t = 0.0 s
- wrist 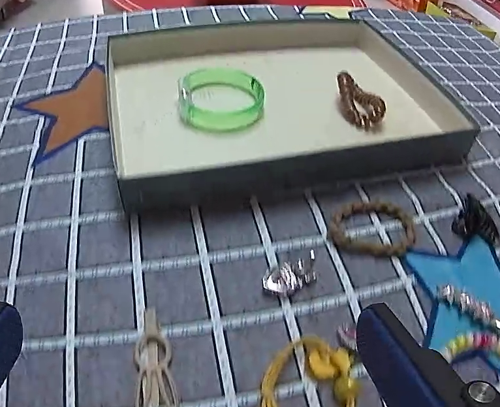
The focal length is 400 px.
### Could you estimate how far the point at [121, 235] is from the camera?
0.236 metres

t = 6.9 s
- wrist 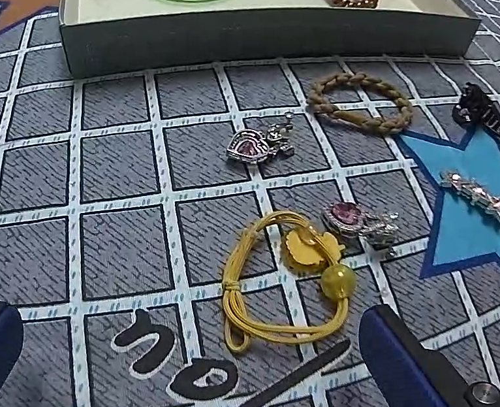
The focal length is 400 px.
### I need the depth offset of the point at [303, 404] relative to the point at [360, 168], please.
-0.062 metres

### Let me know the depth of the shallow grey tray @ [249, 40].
0.210 metres

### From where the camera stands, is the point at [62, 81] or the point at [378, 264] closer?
The point at [378, 264]

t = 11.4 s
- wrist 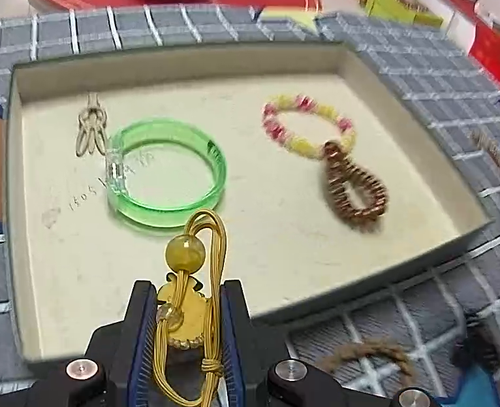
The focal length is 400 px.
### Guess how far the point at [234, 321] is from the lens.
0.095 metres

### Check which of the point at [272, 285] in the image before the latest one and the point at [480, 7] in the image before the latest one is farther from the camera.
The point at [480, 7] in the image before the latest one

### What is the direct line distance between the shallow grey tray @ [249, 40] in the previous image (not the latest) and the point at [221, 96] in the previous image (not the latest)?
0.039 metres

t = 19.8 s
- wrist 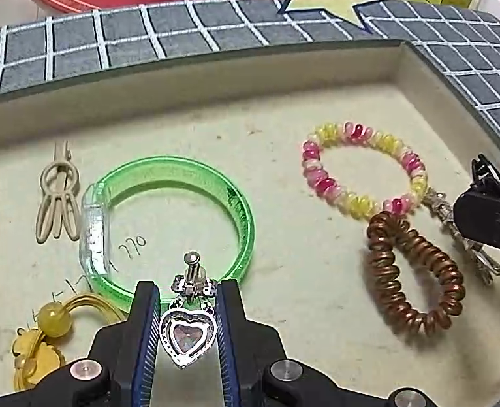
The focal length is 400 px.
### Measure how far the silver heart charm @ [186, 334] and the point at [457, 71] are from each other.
0.314 metres

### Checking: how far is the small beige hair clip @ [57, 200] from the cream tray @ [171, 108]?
0.081 metres

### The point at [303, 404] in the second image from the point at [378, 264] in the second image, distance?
0.064 metres

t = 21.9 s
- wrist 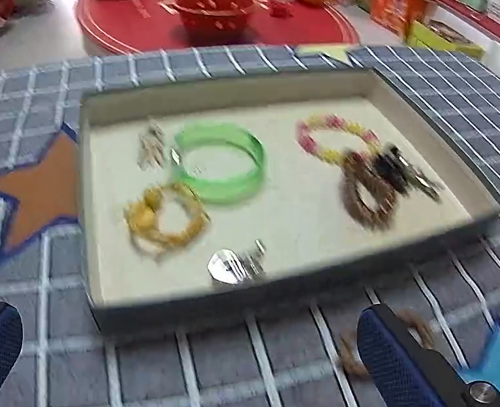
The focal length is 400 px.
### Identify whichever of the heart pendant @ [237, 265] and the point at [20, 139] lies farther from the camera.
The point at [20, 139]

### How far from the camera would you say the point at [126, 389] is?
0.181 metres

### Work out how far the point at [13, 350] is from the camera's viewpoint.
0.093 metres

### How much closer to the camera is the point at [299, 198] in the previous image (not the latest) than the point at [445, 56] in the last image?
0.337 metres

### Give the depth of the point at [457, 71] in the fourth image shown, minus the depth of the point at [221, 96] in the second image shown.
0.105 metres

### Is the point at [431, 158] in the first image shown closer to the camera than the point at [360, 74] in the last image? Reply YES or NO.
YES

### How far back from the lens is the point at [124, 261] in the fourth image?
0.160 metres

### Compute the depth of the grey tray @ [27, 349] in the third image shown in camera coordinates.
0.135 metres

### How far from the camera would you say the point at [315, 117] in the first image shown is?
0.327 metres

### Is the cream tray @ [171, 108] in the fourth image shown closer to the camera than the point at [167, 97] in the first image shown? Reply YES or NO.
YES

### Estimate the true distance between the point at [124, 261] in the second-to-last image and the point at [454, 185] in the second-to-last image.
0.187 metres

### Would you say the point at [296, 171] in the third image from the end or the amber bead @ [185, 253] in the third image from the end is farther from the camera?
The point at [296, 171] in the third image from the end

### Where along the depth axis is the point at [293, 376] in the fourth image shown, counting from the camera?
0.077 metres

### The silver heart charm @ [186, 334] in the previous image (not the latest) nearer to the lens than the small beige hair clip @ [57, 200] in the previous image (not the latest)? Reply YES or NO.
YES

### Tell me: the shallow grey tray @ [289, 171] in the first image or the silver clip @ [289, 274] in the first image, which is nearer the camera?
The silver clip

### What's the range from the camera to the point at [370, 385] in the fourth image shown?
0.145 metres

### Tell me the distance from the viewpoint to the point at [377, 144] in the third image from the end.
0.310 metres

